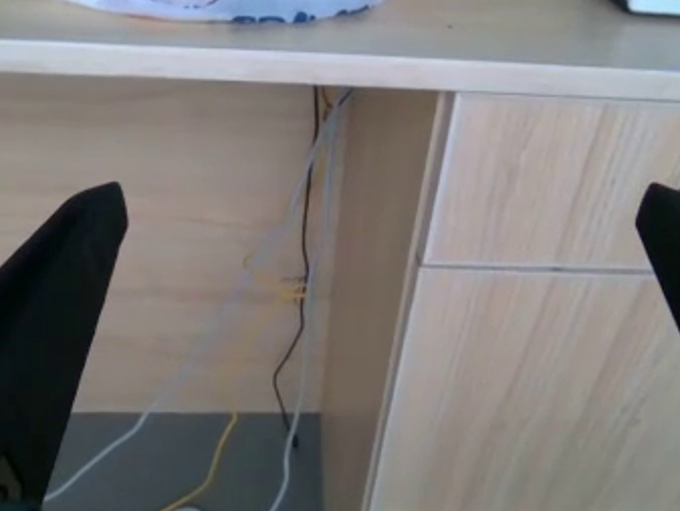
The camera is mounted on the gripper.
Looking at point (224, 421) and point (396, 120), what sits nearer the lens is point (396, 120).
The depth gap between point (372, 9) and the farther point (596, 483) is 9 inches.
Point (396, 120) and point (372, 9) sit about 5 inches from each other.
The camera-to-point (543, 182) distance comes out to 17 inches.
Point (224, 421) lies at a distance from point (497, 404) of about 31 inches.
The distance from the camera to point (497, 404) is 22 inches.
